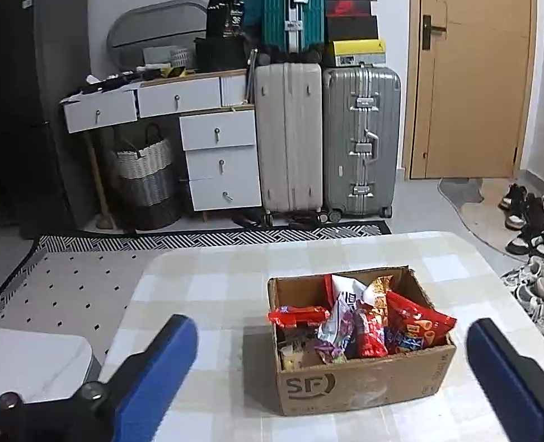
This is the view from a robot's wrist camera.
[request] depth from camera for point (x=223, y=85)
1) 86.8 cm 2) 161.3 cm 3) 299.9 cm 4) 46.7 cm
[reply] 2) 161.3 cm
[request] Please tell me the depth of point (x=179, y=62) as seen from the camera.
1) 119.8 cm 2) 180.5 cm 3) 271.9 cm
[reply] 2) 180.5 cm
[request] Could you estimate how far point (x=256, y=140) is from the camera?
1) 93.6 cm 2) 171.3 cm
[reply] 2) 171.3 cm
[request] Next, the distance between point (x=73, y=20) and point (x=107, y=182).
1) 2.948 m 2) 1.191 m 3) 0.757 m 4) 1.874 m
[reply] 2) 1.191 m
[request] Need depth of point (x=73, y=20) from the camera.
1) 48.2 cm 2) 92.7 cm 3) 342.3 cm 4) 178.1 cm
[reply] 4) 178.1 cm
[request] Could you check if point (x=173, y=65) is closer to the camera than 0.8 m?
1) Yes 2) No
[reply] 2) No
